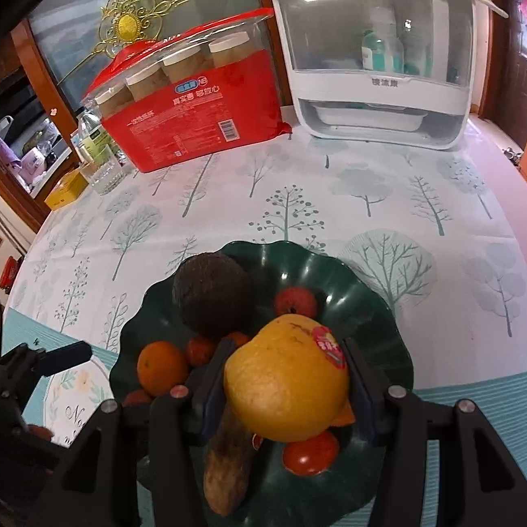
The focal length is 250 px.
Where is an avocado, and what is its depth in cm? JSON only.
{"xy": [213, 288], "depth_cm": 16.0}
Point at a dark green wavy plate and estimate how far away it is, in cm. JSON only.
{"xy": [348, 313], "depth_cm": 17.7}
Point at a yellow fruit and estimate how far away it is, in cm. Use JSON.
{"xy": [287, 381], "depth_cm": 8.1}
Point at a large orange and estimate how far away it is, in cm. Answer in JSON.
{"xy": [163, 368], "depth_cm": 15.6}
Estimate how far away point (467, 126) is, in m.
0.317
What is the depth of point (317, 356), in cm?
8.8
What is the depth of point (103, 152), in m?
0.347
